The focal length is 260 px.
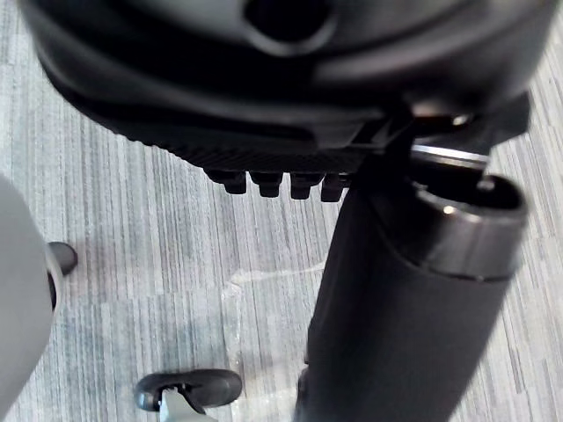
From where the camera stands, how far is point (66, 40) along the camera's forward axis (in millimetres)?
61

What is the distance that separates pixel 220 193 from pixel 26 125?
36.9cm

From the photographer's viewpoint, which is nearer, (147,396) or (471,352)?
(471,352)

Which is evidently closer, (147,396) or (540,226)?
(147,396)

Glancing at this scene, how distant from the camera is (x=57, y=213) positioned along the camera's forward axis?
1.568 feet

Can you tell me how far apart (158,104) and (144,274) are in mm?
522

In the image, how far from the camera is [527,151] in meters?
0.932

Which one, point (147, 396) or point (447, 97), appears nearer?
point (447, 97)

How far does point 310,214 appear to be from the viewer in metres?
0.614

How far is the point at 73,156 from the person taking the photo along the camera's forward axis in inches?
19.53

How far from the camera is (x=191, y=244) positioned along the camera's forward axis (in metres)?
0.533

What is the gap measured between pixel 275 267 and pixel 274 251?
3.5 cm

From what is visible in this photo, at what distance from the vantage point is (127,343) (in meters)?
0.487

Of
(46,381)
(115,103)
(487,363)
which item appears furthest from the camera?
(487,363)

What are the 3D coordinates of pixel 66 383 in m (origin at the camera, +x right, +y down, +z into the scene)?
(-0.397, 0.279, 0.456)

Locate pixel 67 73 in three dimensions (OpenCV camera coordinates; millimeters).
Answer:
(-57, -39, 66)

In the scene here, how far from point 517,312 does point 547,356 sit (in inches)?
8.55

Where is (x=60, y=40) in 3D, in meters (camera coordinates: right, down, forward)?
(-0.056, -0.045, 0.062)

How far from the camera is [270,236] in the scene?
579 millimetres

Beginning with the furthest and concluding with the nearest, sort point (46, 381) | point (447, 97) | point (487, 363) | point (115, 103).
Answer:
point (487, 363), point (46, 381), point (115, 103), point (447, 97)

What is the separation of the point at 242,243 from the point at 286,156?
0.517 m

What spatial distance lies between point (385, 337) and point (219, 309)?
0.527 meters

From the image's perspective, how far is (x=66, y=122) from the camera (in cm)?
49.9
